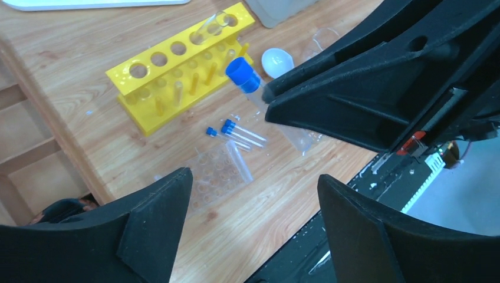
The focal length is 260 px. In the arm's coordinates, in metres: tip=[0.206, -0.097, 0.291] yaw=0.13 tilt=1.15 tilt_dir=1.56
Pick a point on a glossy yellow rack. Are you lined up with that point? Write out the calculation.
Glossy yellow rack: pixel (177, 86)
Going straight down, the gripper lands at: (205, 197)
Error right in the image ≈ -0.055 m
Error up in the image ≈ 0.142 m
Image right, in the arm's axes = (cos(yaw), sin(yaw)) = (cos(0.13), sin(0.13)) = (0.992, 0.130)
Image up, in the arm's axes = (-sin(yaw), cos(yaw)) = (-0.130, 0.992)
Move = error right · image right + error up · image up = -0.055 · (0.992, 0.130) + 0.142 · (-0.130, 0.992) = (-0.073, 0.134) m
New position = tip + move = (0.206, -0.097) + (-0.073, 0.134) = (0.133, 0.037) m
Length of the move = √((-0.073)² + 0.134²) = 0.153 m
Lined up (within 0.02 m)? 0.153 ≥ 0.02, so no
